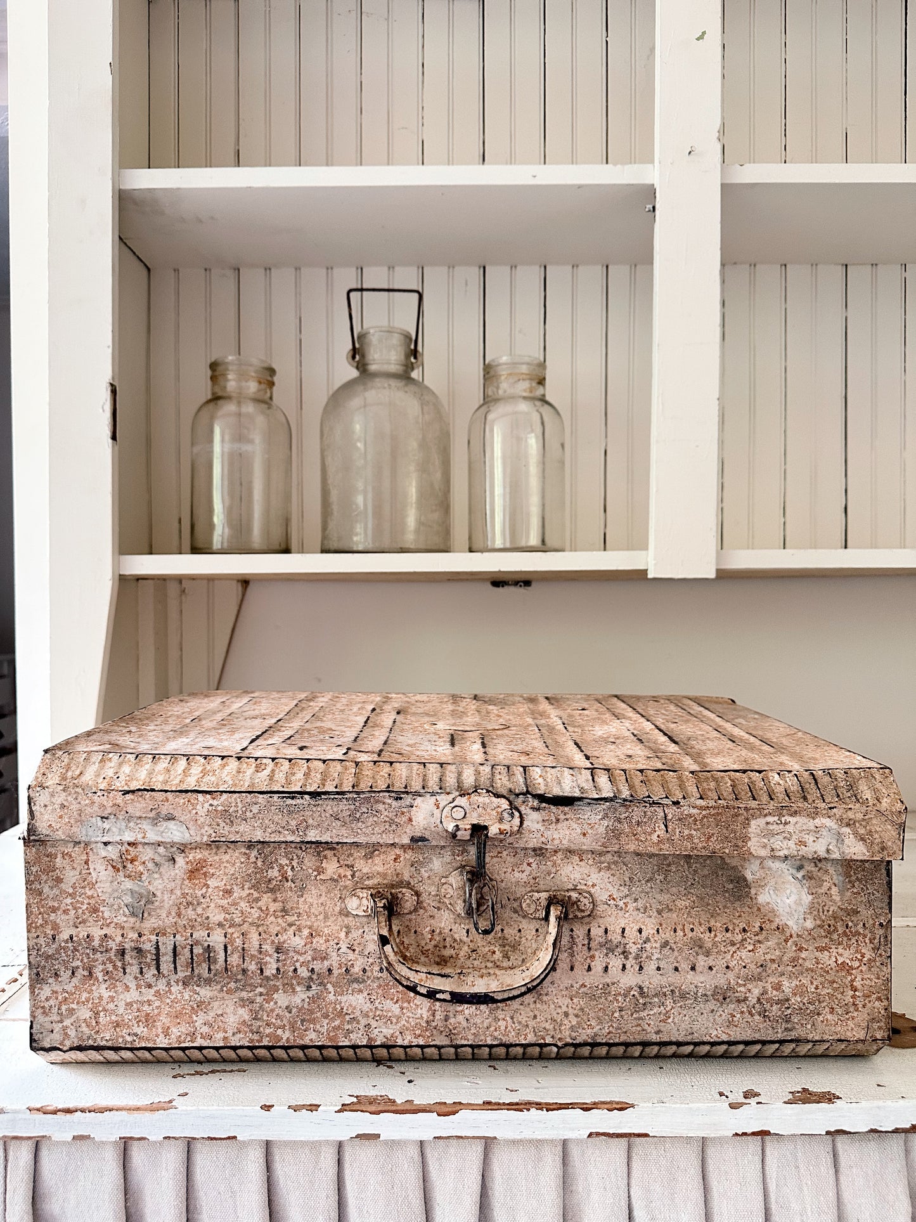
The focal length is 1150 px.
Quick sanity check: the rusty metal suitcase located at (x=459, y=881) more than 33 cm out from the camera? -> Yes
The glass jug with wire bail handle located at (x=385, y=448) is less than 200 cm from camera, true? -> Yes
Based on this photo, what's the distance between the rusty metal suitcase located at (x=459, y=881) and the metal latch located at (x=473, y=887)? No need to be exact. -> 1 cm
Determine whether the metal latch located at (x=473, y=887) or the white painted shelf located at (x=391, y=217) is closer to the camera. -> The metal latch
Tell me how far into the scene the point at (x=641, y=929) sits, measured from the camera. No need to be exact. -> 74 cm
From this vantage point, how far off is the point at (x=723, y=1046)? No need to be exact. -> 75 cm
